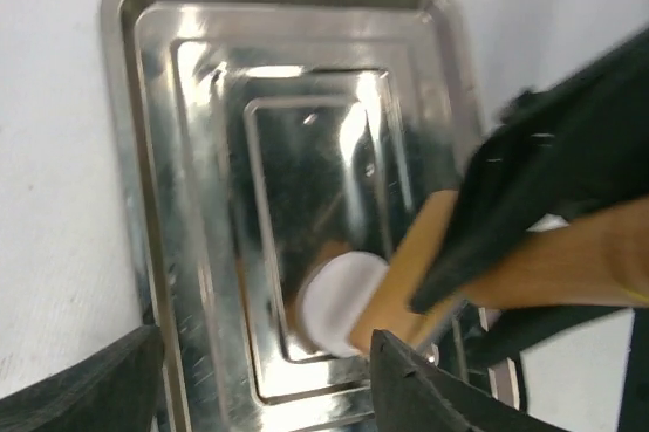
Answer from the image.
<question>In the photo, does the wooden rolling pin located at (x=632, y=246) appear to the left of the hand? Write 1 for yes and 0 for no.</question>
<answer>0</answer>
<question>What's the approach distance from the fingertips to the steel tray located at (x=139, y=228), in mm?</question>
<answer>Depth-wise, along the approach, the steel tray located at (x=139, y=228) lies in front of the fingers by 141 mm.</answer>
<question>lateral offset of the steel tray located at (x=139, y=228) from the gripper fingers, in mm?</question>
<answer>Laterally, the steel tray located at (x=139, y=228) lies away from the gripper tips by 84 mm to the left.</answer>
